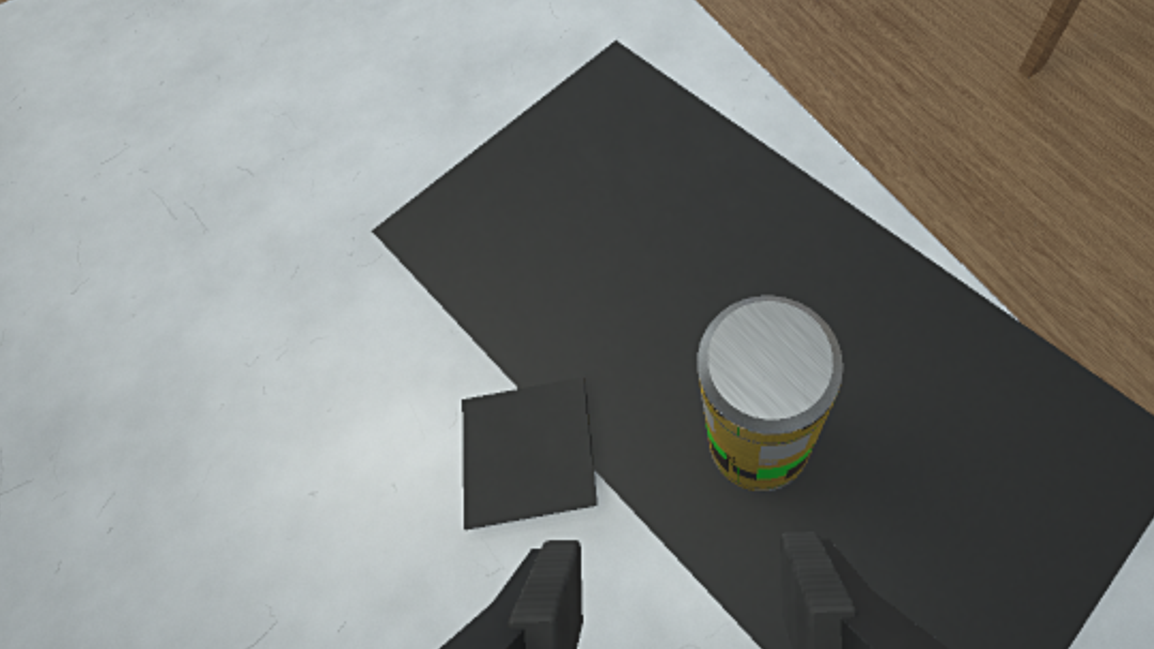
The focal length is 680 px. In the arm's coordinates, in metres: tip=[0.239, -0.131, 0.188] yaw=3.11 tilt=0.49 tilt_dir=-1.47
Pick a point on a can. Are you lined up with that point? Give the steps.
Can: at (766, 389)
Going straight down, the gripper lands at: (717, 602)
Error right in the image ≈ 0.024 m
Error up in the image ≈ 0.065 m
Image right, in the arm's axes = (cos(yaw), sin(yaw)) = (cos(3.11), sin(3.11)) = (-1.000, 0.032)
Image up, in the arm's axes = (-sin(yaw), cos(yaw)) = (-0.032, -1.000)
Move = error right × image right + error up × image up = 0.024 × (-1.000, 0.032) + 0.065 × (-0.032, -1.000) = (-0.026, -0.064) m
Goal = tip + move = (0.239, -0.131) + (-0.026, -0.064) = (0.213, -0.195) m
Length of the move = √((-0.026)² + (-0.064)²) = 0.069 m
Lined up (within 0.02 m)? 0.069 ≥ 0.02, so no
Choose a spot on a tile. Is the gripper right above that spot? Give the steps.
Tile: at (526, 453)
Going straight down, the gripper lands at: (717, 602)
Error right in the image ≈ -0.098 m
Error up in the image ≈ 0.075 m
Image right, in the arm's axes = (cos(yaw), sin(yaw)) = (cos(3.11), sin(3.11)) = (-1.000, 0.032)
Image up, in the arm's axes = (-sin(yaw), cos(yaw)) = (-0.032, -1.000)
Move = error right × image right + error up × image up = -0.098 × (-1.000, 0.032) + 0.075 × (-0.032, -1.000) = (0.096, -0.078) m
Goal = tip + move = (0.239, -0.131) + (0.096, -0.078) = (0.335, -0.209) m
Length of the move = √(0.096² + (-0.078)²) = 0.124 m
Lined up (within 0.02 m)? 0.124 ≥ 0.02, so no
